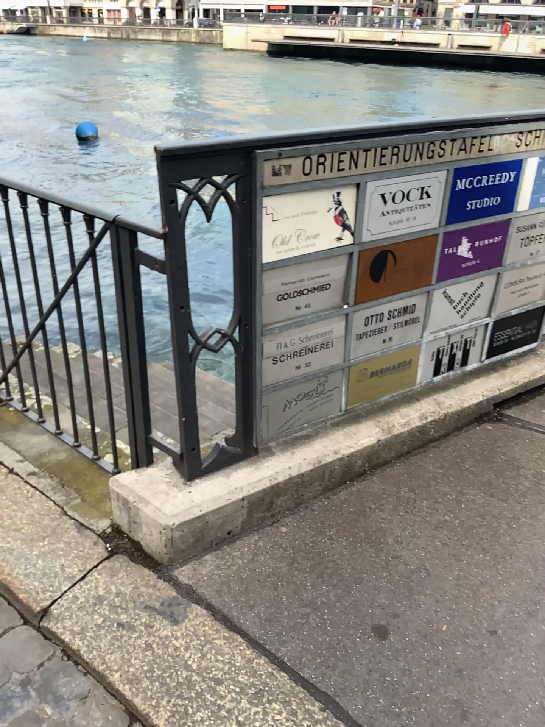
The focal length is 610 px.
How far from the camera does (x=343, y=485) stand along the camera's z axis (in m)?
2.14

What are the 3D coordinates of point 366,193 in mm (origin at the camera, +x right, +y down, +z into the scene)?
(270, -462, 1733)

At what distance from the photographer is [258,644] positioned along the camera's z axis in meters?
1.62

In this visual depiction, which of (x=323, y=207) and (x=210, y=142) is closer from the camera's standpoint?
(x=210, y=142)

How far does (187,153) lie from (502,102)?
1.10m

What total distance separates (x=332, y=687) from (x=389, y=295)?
3.74 ft

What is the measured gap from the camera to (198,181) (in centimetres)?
150

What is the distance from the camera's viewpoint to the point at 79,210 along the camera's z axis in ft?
5.76

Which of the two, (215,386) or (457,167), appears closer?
(457,167)

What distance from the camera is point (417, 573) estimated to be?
181 cm

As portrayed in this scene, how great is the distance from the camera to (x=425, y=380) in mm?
2256

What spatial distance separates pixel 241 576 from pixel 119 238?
1.04 metres

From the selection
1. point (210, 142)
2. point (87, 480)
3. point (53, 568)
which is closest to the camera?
point (210, 142)

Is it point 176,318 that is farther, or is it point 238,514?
point 238,514

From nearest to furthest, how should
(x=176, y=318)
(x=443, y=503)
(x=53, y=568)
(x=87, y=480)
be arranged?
(x=176, y=318) → (x=53, y=568) → (x=443, y=503) → (x=87, y=480)

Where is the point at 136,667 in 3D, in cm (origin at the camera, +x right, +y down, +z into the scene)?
(-35, 81, 159)

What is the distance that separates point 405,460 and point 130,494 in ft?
3.28

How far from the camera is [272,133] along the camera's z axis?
1.61 m

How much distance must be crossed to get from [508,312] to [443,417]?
1.61 feet

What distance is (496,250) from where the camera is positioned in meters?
2.15

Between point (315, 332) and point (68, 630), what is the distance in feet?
3.64

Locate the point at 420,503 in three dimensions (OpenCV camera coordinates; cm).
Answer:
(50, 50, 206)

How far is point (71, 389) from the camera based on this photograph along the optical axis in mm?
2479
